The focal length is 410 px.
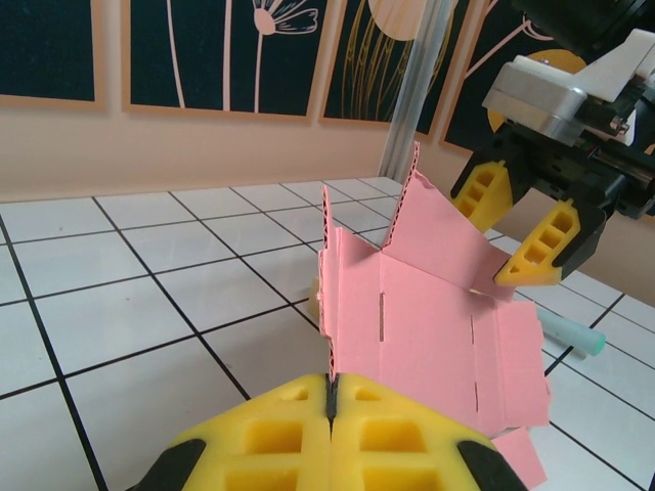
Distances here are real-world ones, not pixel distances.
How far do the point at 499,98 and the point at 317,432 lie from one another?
0.636 feet

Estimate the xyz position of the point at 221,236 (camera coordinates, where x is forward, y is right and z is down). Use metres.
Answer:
(0.498, -0.128, -0.014)

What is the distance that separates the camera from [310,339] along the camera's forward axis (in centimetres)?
36.4

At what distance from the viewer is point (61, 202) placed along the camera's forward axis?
1.595 feet

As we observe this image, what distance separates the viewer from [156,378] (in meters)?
0.288

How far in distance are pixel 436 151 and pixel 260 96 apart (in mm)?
413

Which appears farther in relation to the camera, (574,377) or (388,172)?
(388,172)

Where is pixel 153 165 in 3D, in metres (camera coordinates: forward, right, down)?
(0.590, -0.253, -0.121)

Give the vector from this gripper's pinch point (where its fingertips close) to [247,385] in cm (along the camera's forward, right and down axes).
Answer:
(20.8, -6.0, 6.8)

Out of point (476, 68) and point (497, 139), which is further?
point (476, 68)

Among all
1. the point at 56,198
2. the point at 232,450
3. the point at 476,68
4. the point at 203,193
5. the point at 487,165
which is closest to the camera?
the point at 232,450

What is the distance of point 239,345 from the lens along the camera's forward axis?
0.337 m

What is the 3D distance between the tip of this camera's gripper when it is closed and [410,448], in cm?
2.7

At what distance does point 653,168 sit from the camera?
0.693ft

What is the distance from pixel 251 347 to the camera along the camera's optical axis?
33.9 centimetres

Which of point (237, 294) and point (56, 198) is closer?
point (237, 294)

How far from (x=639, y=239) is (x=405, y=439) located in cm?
73.2

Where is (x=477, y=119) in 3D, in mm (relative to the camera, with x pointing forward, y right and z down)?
(803, 303, -257)

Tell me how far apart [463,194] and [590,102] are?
3.81 inches

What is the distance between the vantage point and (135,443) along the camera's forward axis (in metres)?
0.243

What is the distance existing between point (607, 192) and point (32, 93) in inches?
22.35

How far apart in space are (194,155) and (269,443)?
0.614 metres

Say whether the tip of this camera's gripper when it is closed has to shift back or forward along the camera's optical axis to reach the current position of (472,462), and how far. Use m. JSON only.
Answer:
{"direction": "back", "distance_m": 0.037}

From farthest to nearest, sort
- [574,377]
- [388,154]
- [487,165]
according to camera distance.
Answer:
[388,154] > [574,377] > [487,165]

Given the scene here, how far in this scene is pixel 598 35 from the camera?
9.62 inches

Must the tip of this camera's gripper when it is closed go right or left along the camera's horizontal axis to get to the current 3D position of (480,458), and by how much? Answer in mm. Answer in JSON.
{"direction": "right", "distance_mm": 21}

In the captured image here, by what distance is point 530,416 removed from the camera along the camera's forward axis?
297mm
